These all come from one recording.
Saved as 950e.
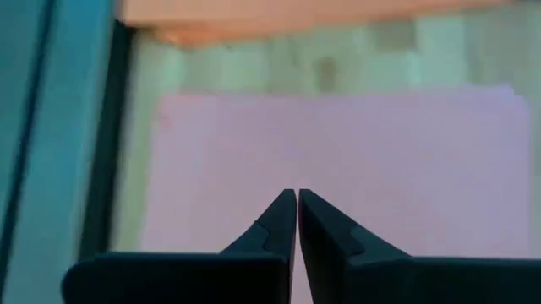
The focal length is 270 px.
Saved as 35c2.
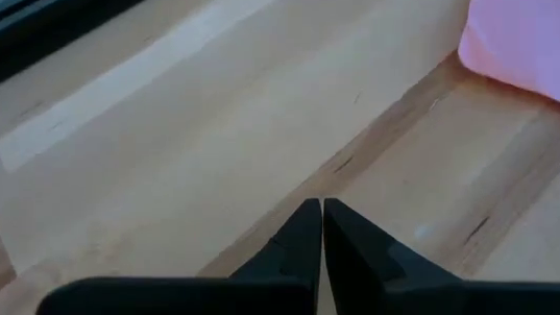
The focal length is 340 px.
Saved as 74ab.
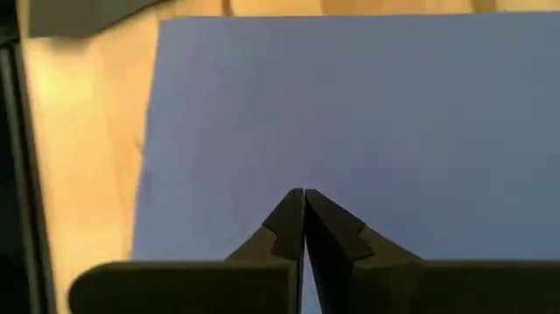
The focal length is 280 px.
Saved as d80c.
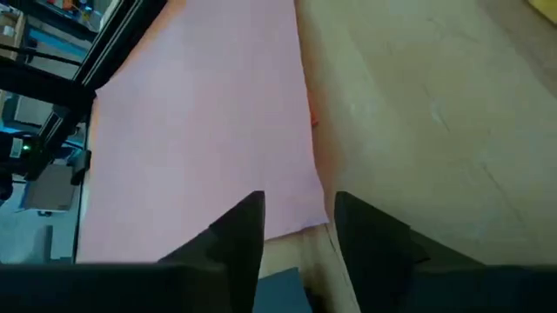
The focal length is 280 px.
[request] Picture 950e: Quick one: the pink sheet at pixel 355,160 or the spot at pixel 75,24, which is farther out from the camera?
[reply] the spot at pixel 75,24
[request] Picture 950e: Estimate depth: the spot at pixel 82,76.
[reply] ~9.7in
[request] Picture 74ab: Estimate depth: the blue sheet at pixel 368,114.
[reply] ~5.3in
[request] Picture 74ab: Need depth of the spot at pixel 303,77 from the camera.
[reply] ~5.6in
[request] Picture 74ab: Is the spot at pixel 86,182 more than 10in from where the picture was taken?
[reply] no
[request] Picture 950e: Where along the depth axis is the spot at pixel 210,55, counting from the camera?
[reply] ~9.3in
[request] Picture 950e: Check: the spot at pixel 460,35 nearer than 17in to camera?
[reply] yes
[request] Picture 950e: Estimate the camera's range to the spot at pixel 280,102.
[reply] ~8.6in
